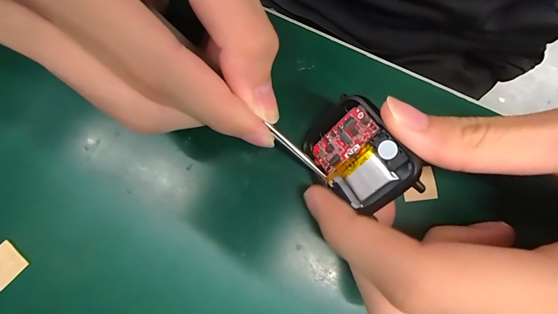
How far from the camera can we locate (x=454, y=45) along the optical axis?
0.979 feet

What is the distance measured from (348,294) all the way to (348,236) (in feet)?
0.239

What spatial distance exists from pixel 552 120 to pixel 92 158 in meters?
0.299

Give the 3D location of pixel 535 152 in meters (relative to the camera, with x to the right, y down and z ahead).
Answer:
(0.079, -0.001, 0.085)

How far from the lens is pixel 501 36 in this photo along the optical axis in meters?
0.287

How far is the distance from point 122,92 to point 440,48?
329 mm

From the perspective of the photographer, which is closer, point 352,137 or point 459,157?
point 459,157

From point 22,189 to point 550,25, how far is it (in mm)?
515

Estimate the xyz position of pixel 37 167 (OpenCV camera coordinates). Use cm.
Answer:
(-18.7, 0.8, 21.4)

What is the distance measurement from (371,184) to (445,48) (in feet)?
0.901

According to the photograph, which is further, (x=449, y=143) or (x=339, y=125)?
(x=339, y=125)

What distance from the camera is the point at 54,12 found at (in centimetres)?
7.7

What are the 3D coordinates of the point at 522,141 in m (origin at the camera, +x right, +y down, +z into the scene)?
(0.076, -0.005, 0.086)

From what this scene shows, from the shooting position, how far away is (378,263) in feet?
0.255

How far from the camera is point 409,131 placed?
95mm

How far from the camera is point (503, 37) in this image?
289 millimetres

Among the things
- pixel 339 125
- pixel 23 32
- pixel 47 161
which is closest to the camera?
pixel 23 32

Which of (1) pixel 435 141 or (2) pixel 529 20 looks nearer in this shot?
(1) pixel 435 141

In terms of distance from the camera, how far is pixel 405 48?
0.313 meters

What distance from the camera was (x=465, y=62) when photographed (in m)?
0.309

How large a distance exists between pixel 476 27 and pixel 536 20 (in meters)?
0.074

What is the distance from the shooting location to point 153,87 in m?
0.083

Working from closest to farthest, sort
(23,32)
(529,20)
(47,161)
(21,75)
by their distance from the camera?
1. (23,32)
2. (21,75)
3. (47,161)
4. (529,20)
